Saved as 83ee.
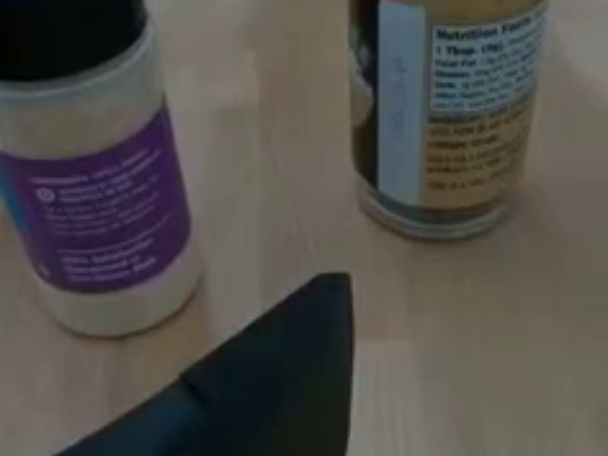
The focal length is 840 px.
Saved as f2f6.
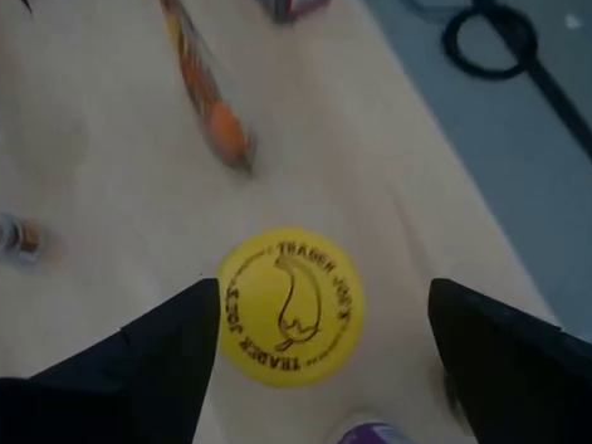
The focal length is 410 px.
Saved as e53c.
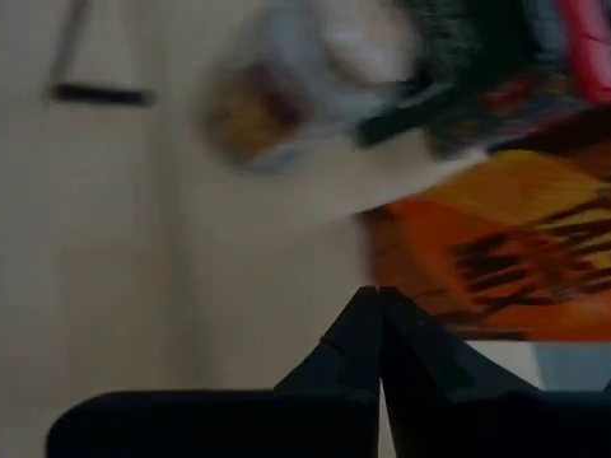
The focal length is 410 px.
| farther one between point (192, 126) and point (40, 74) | Point (192, 126) |
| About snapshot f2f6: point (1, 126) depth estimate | 38.7 centimetres |
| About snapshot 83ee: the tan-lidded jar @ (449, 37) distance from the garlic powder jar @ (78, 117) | 9.6 centimetres |
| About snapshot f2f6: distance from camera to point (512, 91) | 130.4 centimetres |
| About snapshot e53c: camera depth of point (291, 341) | 30.8 centimetres |
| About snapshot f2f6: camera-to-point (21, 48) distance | 40.5 centimetres |
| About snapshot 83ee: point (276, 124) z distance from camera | 32.1 centimetres |
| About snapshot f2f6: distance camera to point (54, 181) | 38.0 centimetres |
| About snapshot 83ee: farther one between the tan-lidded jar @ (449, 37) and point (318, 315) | The tan-lidded jar @ (449, 37) |
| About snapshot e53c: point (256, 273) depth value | 30.3 centimetres |
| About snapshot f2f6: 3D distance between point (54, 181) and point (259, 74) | 24.4 centimetres |
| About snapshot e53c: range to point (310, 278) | 33.2 centimetres |
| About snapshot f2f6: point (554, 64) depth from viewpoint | 134.0 centimetres |
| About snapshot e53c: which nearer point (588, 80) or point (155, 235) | Point (588, 80) |
